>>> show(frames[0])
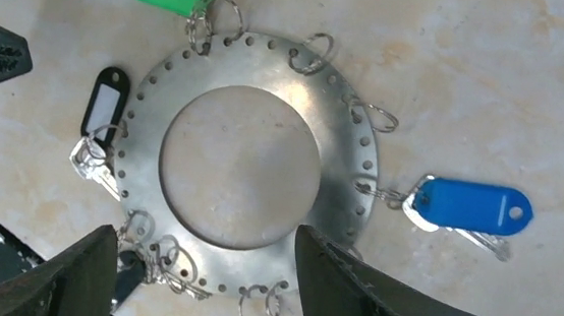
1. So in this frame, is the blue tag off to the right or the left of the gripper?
right
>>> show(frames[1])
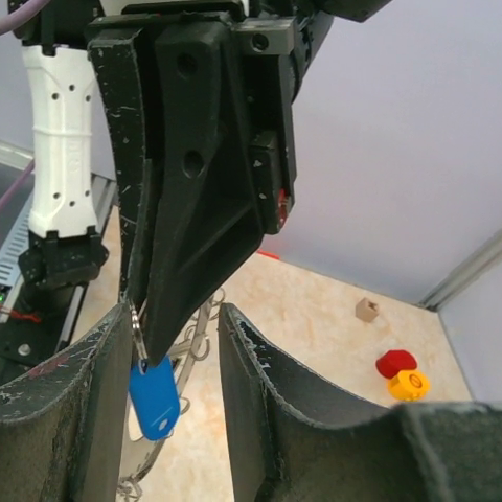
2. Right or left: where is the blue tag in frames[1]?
left
